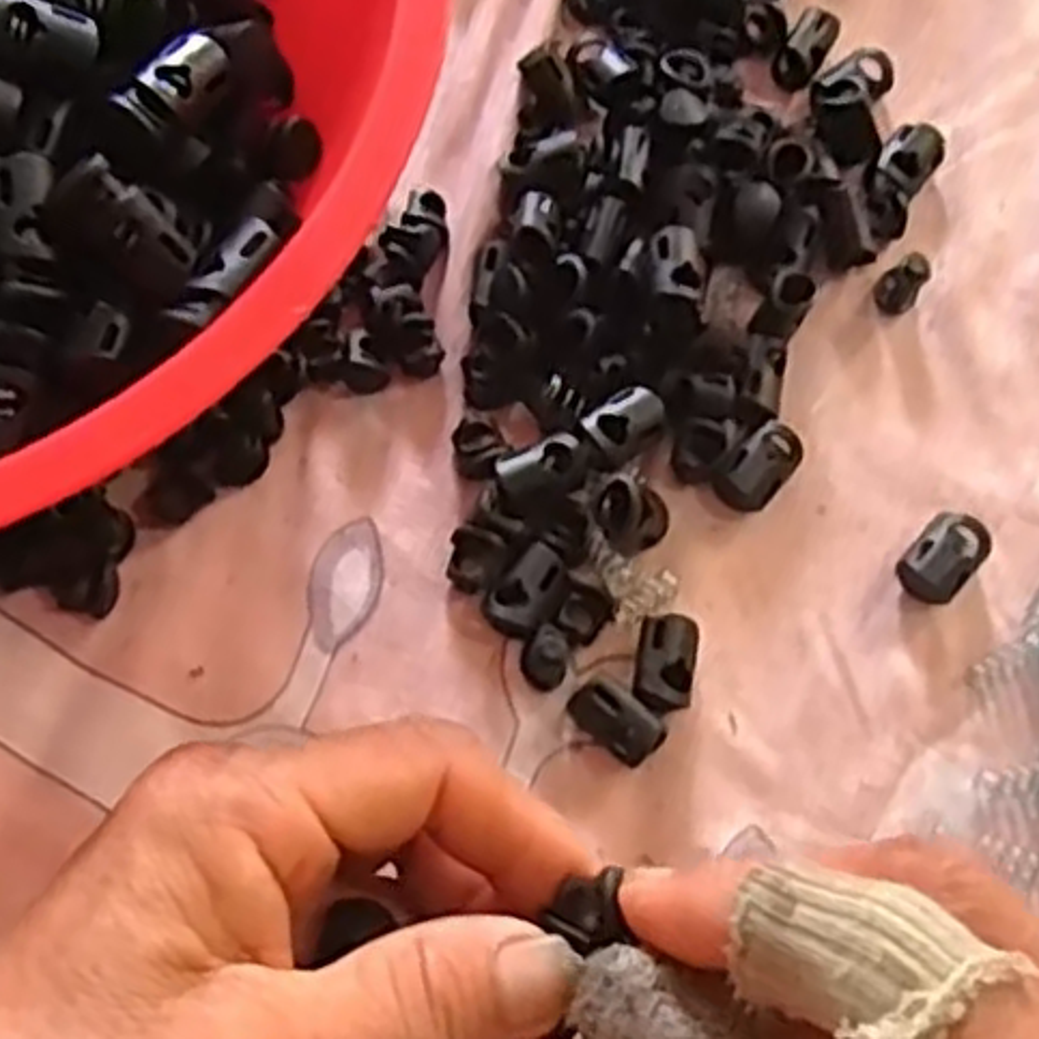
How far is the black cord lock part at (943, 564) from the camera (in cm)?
28.1
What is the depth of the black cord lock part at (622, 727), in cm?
26.4
